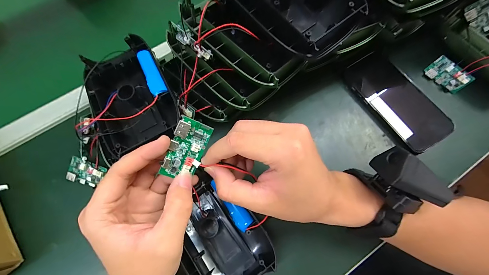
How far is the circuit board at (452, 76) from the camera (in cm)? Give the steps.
Edges: (431, 62), (464, 87)
Actual size ≈ 6.2 cm
Apparent size = sqrt((464 - 431)^2 + (87 - 62)^2) = 41 px
Focal length ≈ 210 px
Distance from the camera = focal length * actual size / apparent size = 210 * 6.2 / 41 = 31.8 cm
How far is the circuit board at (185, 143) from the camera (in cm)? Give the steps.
Edges: (196, 120), (173, 177)
Actual size ≈ 5.4 cm
Apparent size = sqrt((196 - 173)^2 + (177 - 120)^2) = 61 px
Distance from the camera = focal length * actual size / apparent size = 210 * 5.4 / 61 = 18.6 cm
